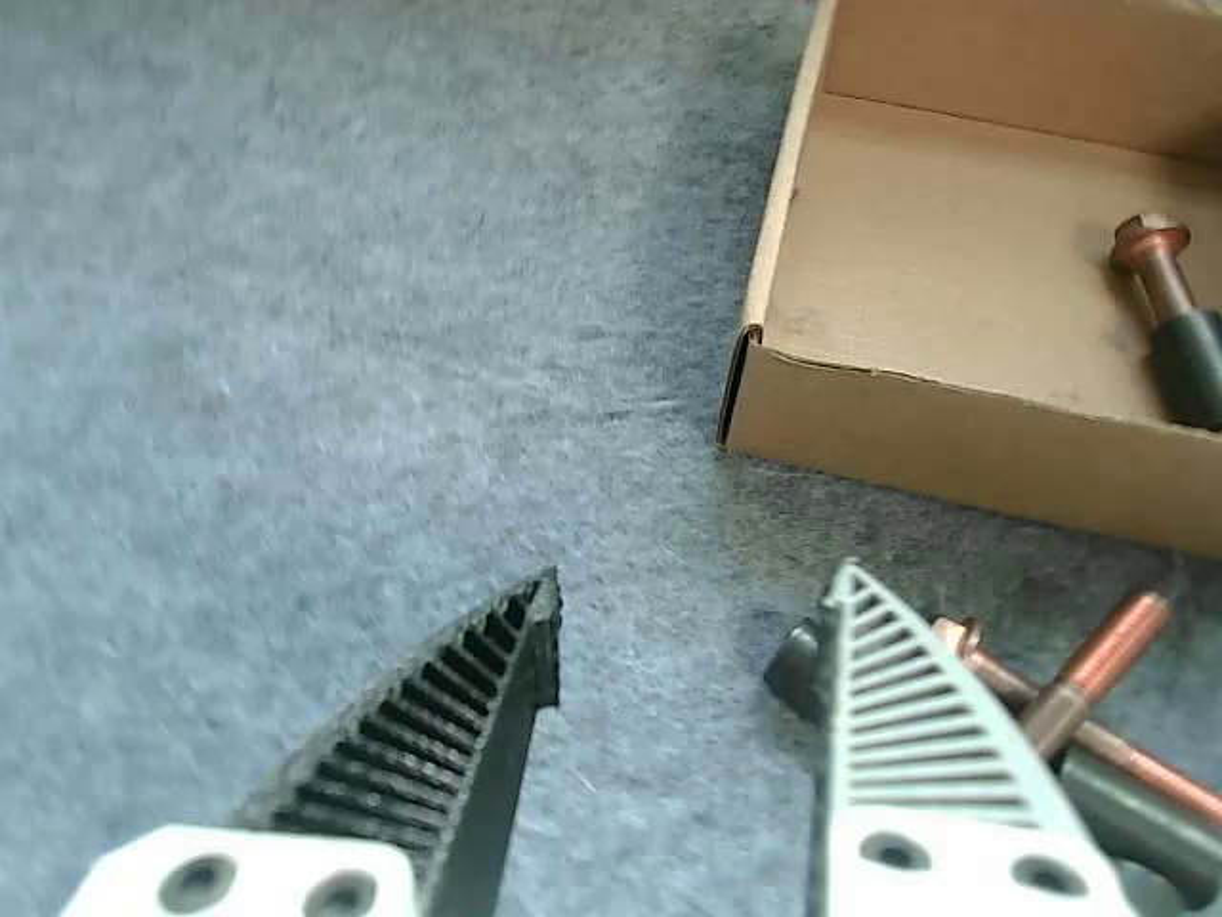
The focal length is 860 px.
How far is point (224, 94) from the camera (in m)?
0.299
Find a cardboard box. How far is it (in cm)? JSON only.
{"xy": [944, 339], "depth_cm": 24.2}
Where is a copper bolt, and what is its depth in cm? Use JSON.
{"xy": [1148, 247], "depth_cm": 24.3}
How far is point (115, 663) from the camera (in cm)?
20.2
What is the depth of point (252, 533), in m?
0.218
